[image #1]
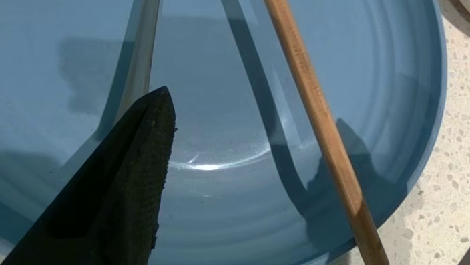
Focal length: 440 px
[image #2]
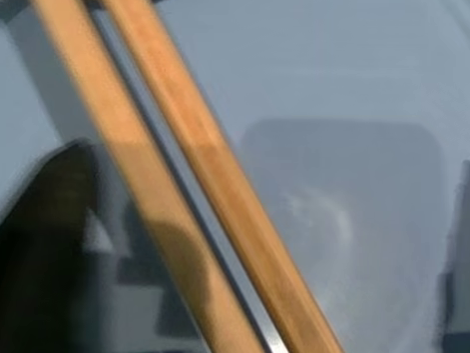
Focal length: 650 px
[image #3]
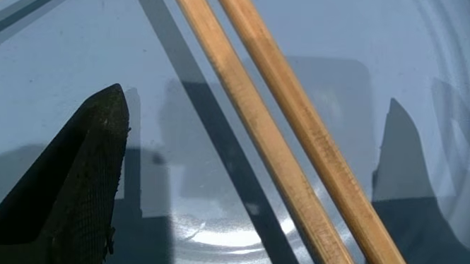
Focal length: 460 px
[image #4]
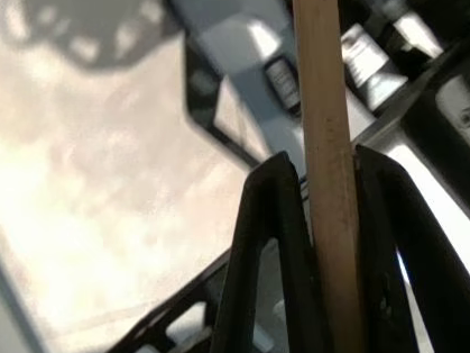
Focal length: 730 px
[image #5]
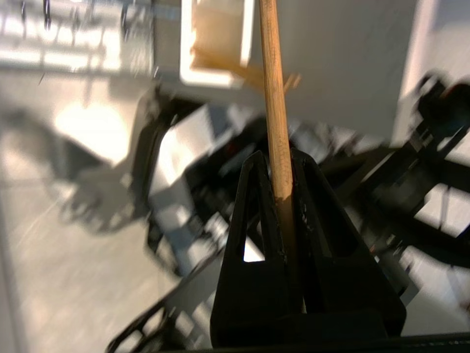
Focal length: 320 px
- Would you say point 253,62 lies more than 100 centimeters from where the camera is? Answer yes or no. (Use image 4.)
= no
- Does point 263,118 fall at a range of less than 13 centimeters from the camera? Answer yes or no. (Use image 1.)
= no
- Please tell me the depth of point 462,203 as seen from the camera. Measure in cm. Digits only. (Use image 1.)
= 18.8
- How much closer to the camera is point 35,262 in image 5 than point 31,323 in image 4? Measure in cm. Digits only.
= 27.9
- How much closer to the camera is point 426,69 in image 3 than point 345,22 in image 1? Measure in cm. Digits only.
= 3.1
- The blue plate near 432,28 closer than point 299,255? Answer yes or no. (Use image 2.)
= no
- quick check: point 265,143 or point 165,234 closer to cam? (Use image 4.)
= point 265,143
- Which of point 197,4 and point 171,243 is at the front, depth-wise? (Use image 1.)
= point 171,243
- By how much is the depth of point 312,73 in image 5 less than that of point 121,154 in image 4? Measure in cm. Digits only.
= 71.8
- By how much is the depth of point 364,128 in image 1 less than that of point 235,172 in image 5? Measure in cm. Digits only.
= 59.0
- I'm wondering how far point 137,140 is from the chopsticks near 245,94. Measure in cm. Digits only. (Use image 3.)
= 4.3
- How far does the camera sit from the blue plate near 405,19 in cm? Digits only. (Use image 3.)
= 16.3
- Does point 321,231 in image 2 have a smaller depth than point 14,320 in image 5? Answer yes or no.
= yes
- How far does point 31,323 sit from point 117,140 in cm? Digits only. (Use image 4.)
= 35.8
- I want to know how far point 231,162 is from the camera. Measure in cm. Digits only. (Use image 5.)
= 74.8
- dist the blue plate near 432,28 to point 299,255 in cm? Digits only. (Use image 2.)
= 6.8
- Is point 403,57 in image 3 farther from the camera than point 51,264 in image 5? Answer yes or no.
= no
